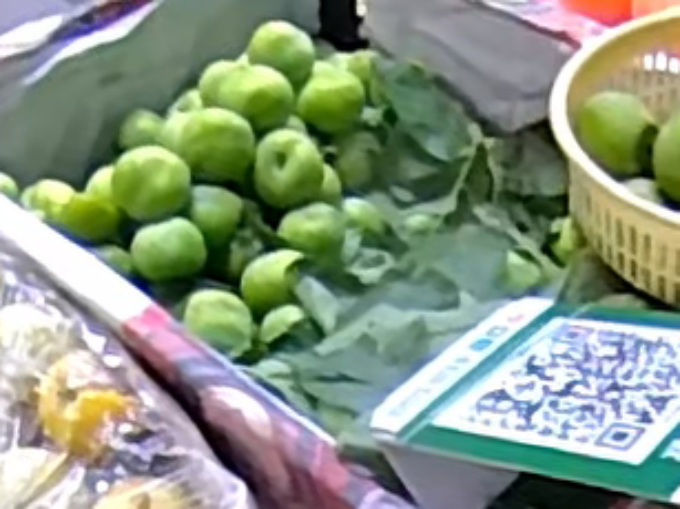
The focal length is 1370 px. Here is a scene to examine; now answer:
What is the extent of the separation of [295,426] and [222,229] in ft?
0.71

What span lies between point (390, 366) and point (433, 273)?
10.2 centimetres

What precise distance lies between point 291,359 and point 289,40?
26.7 centimetres

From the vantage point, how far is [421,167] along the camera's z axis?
2.897ft

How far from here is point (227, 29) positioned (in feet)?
3.06

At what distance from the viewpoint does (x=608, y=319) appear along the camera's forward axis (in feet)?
1.95

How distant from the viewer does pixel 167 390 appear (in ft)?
2.12

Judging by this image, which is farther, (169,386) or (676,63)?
(676,63)

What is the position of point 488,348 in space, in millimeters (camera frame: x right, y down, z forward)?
(64, 41, 595)

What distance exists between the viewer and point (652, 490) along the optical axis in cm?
47.6

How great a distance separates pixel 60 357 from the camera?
660 millimetres

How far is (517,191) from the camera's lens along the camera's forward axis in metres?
0.88

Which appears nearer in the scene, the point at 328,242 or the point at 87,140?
the point at 328,242

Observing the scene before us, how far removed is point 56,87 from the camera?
0.86 m

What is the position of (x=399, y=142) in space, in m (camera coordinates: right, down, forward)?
(0.038, -0.072, 0.885)

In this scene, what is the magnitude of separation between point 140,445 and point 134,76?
341 mm

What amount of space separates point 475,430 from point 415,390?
0.165 feet

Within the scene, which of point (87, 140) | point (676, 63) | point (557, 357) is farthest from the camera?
point (87, 140)

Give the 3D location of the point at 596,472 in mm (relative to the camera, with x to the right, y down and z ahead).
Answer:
(93, 79, 497)

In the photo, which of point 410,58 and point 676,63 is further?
point 410,58

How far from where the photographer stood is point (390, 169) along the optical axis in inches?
34.73

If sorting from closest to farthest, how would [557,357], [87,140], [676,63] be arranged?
[557,357] → [676,63] → [87,140]

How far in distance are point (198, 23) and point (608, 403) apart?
48.3cm
